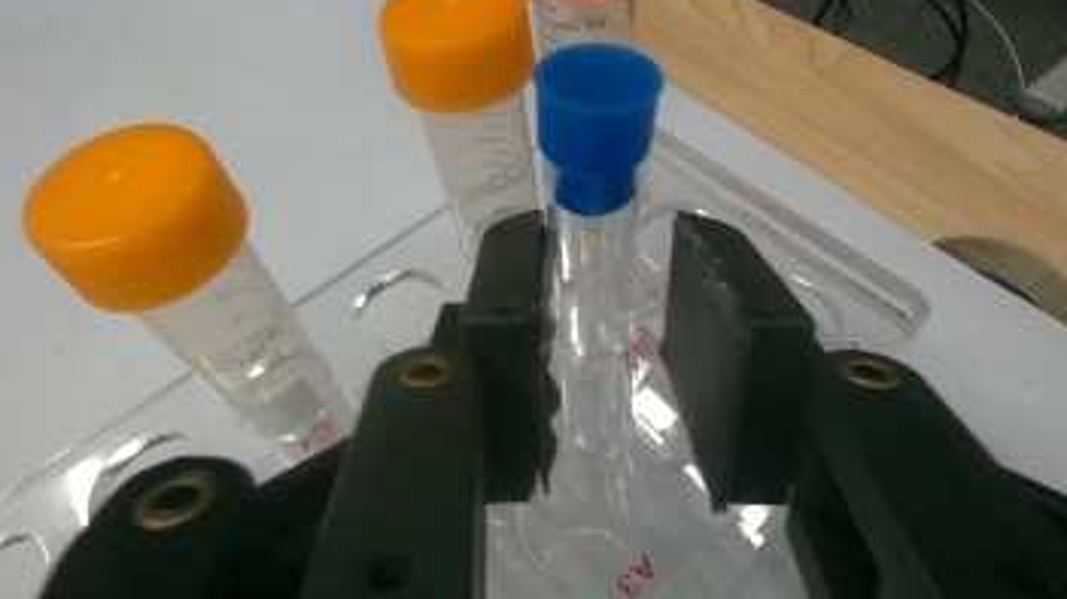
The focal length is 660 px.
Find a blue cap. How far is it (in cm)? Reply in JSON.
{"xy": [600, 80], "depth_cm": 6.9}
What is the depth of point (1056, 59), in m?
1.176
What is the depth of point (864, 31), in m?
1.290
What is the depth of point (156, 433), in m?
0.188
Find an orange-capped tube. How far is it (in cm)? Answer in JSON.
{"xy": [135, 205], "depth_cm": 7.0}
